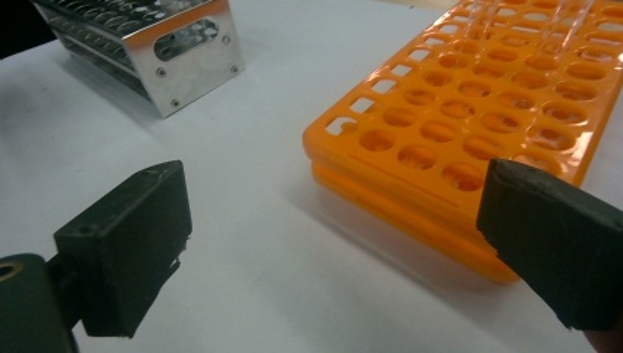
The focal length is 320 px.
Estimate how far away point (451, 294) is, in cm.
15.4
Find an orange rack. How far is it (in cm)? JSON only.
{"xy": [454, 106], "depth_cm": 17.6}
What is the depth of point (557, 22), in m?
0.227
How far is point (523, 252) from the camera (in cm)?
7.7
